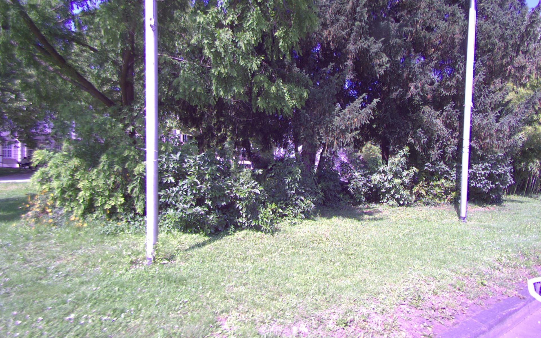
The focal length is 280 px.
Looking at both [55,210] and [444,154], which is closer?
[55,210]

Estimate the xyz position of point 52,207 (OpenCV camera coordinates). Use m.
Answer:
(-4.19, 0.66, 5.28)

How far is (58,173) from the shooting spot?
492cm

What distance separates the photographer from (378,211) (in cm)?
834

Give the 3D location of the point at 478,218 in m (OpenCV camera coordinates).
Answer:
(5.68, 1.25, 7.65)

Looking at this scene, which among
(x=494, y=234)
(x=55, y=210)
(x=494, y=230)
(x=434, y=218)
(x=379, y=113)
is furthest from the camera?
(x=379, y=113)

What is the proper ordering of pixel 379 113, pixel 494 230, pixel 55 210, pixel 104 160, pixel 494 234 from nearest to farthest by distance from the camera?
pixel 104 160 < pixel 55 210 < pixel 494 234 < pixel 494 230 < pixel 379 113

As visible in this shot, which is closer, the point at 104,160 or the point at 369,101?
the point at 104,160

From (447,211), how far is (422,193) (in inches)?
72.1

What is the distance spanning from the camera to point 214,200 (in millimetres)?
5045

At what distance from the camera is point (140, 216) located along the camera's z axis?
5357 millimetres

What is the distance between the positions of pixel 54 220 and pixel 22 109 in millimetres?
18880

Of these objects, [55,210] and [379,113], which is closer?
[55,210]

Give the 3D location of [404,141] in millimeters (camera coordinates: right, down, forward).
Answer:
(4864, -1047, 10240)

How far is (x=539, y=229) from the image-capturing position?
241 inches

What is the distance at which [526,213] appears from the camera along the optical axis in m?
8.28

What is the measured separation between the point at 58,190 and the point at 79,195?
408 millimetres

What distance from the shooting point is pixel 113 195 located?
16.6ft

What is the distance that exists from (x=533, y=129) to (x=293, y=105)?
1393cm

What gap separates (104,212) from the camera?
5216 mm

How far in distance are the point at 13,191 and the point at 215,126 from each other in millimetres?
7554

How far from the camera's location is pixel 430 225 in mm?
6339

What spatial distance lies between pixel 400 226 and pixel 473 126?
5.29m
